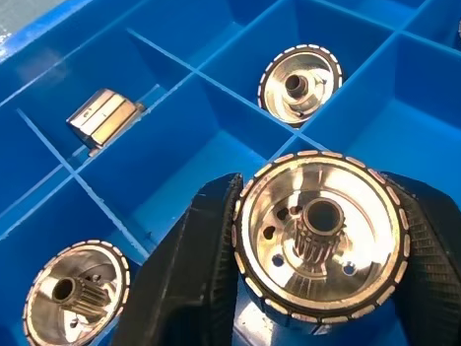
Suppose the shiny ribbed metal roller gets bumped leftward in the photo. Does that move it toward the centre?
yes
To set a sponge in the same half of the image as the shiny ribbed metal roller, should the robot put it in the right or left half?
right
